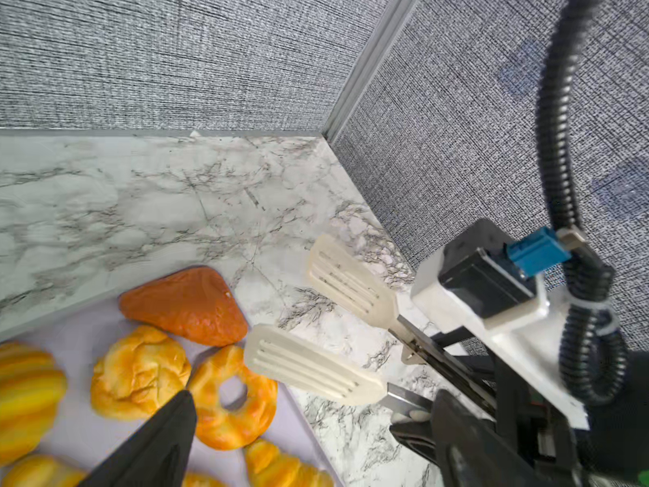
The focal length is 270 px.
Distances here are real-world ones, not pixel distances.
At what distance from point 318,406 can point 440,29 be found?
26.37 inches

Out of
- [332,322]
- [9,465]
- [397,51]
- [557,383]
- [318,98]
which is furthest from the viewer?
[318,98]

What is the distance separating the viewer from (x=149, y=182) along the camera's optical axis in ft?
1.364

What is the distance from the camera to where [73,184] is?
357 millimetres

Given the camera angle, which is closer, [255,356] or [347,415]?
[255,356]

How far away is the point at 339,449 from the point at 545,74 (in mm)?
408

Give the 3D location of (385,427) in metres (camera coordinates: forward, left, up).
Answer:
(0.403, -0.089, -0.256)

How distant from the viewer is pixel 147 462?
6.5cm

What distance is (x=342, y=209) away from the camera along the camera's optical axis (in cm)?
61.7

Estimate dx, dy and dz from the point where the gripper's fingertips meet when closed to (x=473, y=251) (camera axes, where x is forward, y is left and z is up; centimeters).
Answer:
(2.5, -6.8, 4.9)

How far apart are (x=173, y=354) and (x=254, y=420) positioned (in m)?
0.114

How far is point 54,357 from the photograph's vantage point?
259mm

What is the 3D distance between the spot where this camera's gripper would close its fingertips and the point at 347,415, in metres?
0.343

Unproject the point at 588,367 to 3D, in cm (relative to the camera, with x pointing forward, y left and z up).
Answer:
(11.6, -10.8, -4.8)

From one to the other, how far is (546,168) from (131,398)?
13.51 inches

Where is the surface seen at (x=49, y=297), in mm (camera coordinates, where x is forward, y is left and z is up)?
(284, 306, -56)

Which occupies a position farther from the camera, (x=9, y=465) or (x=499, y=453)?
(x=9, y=465)

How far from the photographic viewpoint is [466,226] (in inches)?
23.48

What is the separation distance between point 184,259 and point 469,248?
37.1 cm

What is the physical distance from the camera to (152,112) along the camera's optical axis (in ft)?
1.547

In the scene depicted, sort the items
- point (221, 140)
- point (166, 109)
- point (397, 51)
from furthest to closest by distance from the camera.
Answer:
point (397, 51) > point (221, 140) > point (166, 109)

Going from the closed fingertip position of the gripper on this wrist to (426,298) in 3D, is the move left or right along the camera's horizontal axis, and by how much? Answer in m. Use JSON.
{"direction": "right", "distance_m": 0.056}

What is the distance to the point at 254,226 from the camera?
47.4 cm

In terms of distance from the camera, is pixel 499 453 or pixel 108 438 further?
pixel 108 438

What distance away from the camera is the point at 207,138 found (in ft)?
1.724

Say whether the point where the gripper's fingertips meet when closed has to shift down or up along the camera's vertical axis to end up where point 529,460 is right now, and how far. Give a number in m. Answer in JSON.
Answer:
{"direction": "down", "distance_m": 0.045}

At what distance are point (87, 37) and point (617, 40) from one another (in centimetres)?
72.3
